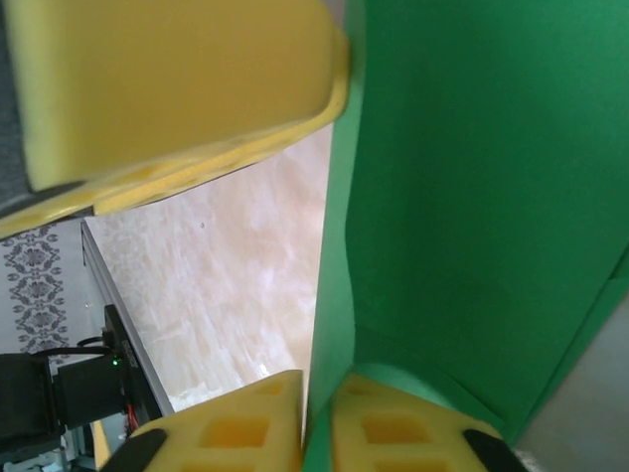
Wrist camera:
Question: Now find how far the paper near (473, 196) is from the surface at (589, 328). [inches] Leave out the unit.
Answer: 1.3

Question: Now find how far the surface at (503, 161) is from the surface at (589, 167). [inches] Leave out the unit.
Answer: 0.6

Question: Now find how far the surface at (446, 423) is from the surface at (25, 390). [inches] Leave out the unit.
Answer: 15.6

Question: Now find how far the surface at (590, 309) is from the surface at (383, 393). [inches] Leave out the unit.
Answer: 1.6

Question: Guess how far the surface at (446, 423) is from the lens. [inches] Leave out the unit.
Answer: 2.5

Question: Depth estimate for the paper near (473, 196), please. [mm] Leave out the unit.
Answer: 86

